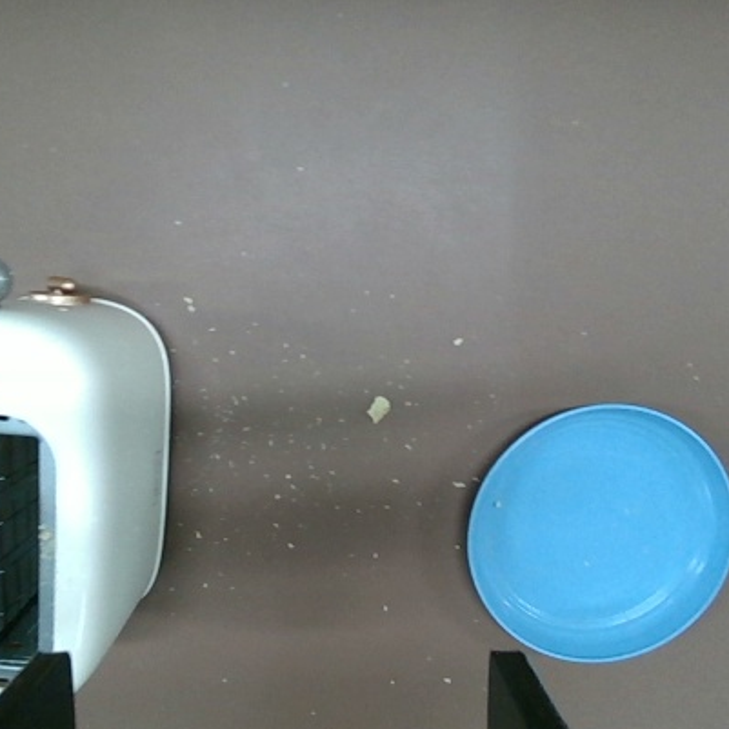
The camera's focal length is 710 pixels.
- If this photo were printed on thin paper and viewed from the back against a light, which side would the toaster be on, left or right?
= right
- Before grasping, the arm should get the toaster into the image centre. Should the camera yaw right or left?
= left
